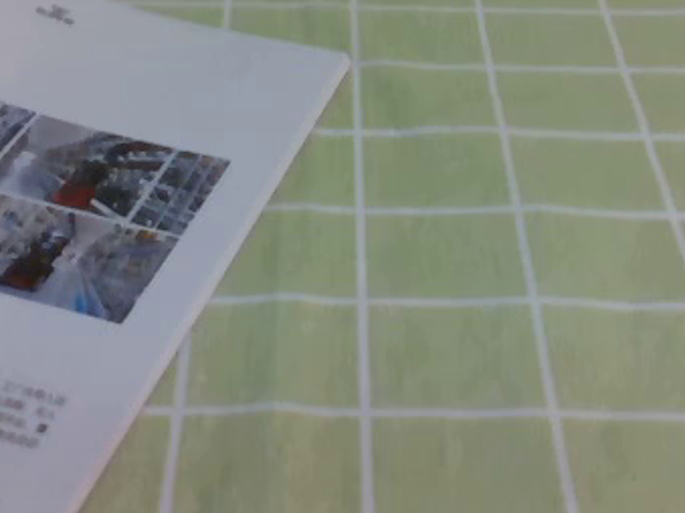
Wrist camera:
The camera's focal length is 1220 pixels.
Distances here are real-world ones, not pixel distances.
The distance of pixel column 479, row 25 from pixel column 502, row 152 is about 81 mm.
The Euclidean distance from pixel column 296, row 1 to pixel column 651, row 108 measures 144 mm.
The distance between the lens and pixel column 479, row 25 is 468 mm.
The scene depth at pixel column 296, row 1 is 477 mm.
